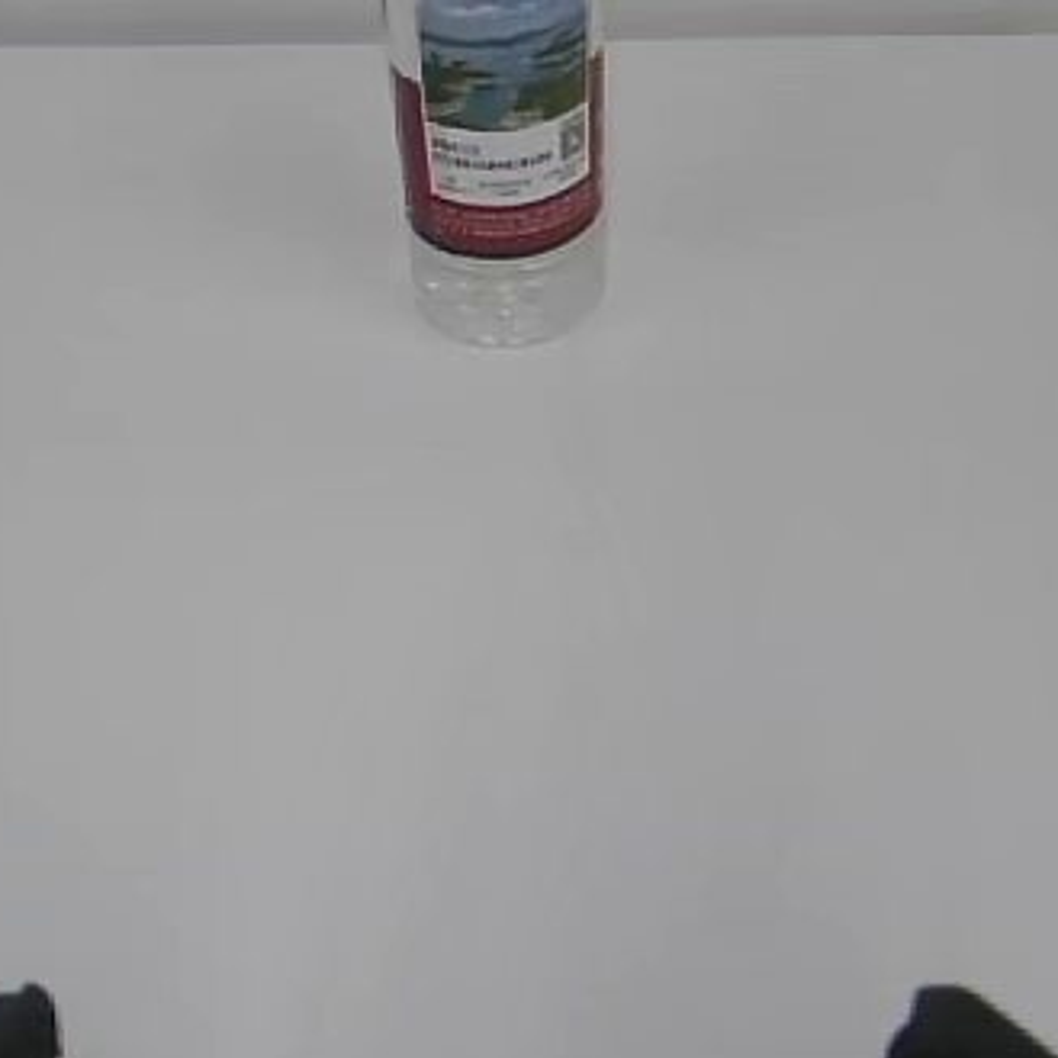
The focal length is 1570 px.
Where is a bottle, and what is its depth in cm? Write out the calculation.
Pixel: (500, 78)
Endpoints: (406, 173), (602, 173)
Apparent size = 602 − 406 = 196 px
Real size ≈ 5.8 cm
Distance = focal length × real size / apparent size = 1570 × 5.8 / 196 = 46.5 cm
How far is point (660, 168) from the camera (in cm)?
56.1
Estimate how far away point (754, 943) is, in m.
0.368
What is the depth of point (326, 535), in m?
0.459
